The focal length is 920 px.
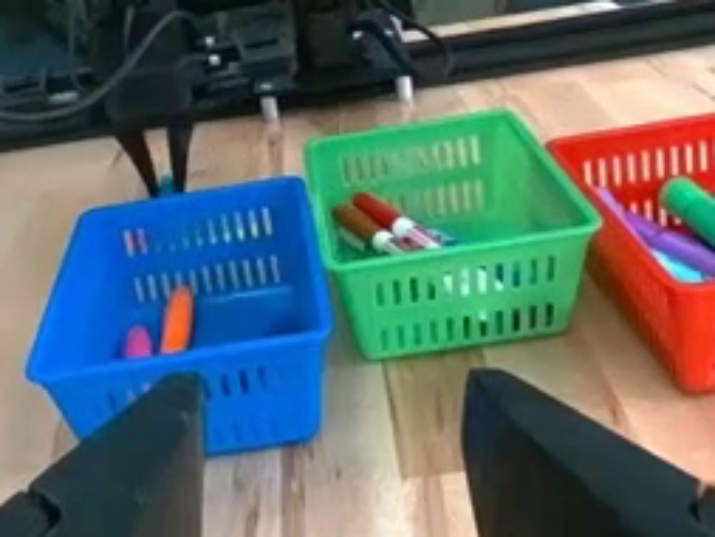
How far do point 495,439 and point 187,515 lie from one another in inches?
1.25

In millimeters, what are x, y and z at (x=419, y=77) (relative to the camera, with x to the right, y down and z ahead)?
(47, -152, 744)

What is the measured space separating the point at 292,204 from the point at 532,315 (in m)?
0.13

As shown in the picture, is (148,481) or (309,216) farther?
(309,216)

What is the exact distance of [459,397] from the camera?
37.5cm

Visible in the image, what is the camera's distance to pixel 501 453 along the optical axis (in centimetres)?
9.4

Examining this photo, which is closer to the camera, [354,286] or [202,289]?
[354,286]

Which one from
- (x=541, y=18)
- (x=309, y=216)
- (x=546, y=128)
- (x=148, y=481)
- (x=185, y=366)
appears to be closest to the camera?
(x=148, y=481)

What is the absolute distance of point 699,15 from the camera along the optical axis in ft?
2.46

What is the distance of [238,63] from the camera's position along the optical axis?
72.6cm

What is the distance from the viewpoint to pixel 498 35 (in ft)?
2.54

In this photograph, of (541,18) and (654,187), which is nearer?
(654,187)

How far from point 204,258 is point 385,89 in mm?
336

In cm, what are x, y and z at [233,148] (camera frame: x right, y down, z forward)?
(-9.2, -8.8, 67.0)

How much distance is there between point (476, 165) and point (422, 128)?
0.03 m

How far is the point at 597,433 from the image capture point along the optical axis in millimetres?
89

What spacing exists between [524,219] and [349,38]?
31.9 cm

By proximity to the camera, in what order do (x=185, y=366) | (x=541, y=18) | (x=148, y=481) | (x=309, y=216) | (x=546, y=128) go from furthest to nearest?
(x=541, y=18) → (x=546, y=128) → (x=309, y=216) → (x=185, y=366) → (x=148, y=481)

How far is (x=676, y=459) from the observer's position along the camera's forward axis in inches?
13.02

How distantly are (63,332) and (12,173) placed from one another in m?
0.38

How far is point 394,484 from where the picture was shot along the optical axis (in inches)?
13.13

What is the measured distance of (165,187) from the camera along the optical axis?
1.800ft

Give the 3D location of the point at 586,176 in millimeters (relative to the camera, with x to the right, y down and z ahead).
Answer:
(110, -45, 465)
